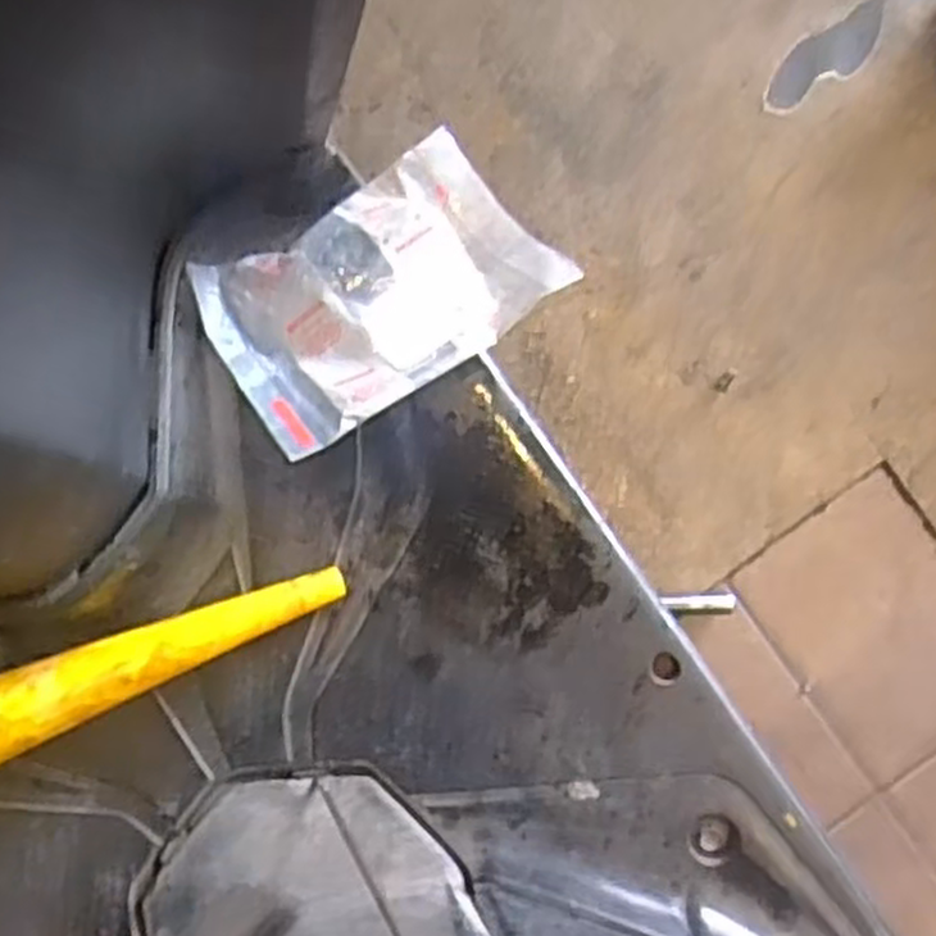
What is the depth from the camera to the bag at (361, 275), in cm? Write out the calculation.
Edges: (230, 372), (503, 207)
Physical size across the view ≈ 13.2 cm
Size in the image = sqrt((503 - 230)^2 + (372 - 207)^2) = 319 px
Focal length ≈ 1000 px
Depth = focal length * physical size / size in the image = 1000 * 13.2 / 319 = 41.4 cm
